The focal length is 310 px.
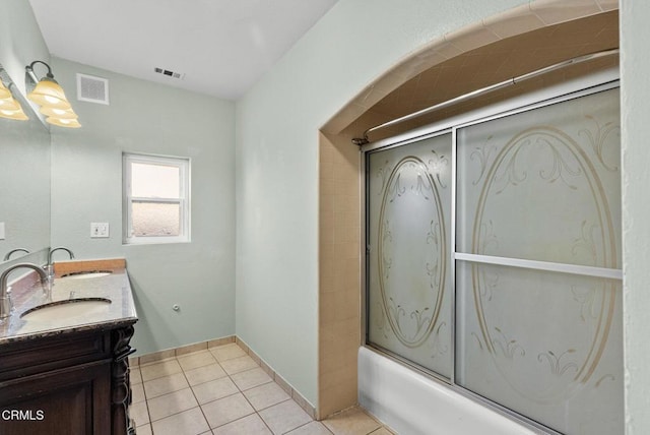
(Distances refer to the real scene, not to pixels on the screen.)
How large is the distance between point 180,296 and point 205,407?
1.20m

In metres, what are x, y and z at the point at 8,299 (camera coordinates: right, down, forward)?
(-1.33, 0.34, 1.29)

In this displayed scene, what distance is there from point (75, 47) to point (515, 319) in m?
3.47

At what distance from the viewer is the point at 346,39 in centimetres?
184

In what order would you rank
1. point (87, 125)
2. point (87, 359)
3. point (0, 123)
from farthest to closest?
point (87, 125)
point (0, 123)
point (87, 359)

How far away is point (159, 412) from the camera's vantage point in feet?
7.11

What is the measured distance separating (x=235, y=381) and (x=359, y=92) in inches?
96.6

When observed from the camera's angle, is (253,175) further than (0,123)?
Yes

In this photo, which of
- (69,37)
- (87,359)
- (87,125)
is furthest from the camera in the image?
(87,125)

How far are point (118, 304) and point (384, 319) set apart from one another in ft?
5.25

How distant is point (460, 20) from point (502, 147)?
606 millimetres

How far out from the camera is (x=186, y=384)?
2.53m

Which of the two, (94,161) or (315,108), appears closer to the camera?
(315,108)

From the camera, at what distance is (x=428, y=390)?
171 cm

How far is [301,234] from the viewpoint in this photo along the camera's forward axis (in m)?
2.27

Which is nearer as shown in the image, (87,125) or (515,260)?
(515,260)

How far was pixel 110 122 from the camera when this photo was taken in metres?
2.74

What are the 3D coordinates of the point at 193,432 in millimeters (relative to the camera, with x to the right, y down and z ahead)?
(-848, 1385, 1968)

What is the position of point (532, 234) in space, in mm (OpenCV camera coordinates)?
(929, 75, 1365)

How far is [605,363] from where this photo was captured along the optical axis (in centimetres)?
116

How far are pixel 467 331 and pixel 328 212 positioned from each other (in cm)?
109

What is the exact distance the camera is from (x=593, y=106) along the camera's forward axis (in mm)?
1194

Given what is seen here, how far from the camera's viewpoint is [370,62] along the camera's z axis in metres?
1.66
